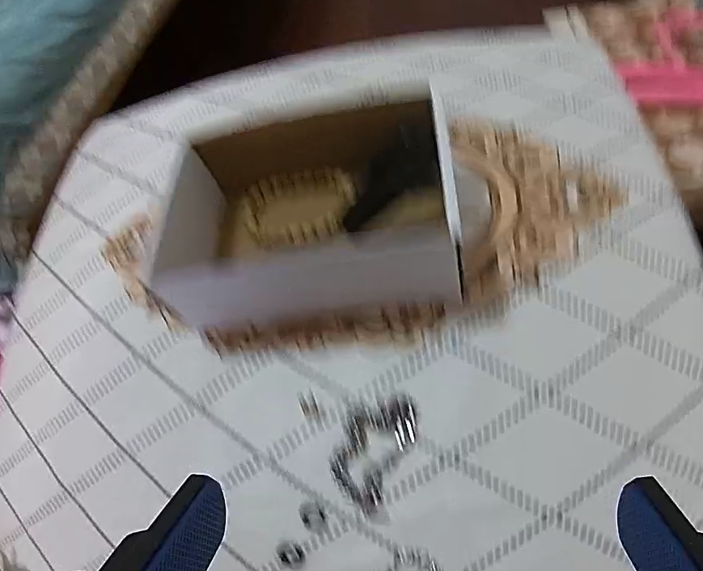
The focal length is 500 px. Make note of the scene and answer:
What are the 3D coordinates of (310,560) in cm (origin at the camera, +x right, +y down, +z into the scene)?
(-2.7, 14.9, 24.3)

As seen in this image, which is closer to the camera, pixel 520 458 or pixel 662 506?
pixel 662 506

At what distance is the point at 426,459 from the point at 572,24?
2.761ft

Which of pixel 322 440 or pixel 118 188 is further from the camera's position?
pixel 118 188

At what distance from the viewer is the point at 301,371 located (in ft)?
0.989

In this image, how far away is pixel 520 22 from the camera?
116.9 cm

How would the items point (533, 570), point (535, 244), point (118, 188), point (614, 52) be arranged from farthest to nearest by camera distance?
point (614, 52), point (118, 188), point (535, 244), point (533, 570)

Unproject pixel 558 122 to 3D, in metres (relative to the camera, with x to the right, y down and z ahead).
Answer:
(0.158, -0.133, 0.355)

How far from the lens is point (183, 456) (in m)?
0.292

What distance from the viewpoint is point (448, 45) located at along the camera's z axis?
434mm

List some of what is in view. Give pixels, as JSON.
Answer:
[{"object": "chain", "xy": [371, 450]}]

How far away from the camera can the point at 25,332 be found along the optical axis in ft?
1.278

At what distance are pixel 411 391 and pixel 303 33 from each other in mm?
1345

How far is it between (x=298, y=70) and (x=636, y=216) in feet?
1.114

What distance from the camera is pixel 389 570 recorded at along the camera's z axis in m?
0.230

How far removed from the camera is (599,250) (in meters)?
0.292

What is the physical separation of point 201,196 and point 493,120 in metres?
0.229

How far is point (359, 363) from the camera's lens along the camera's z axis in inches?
11.59
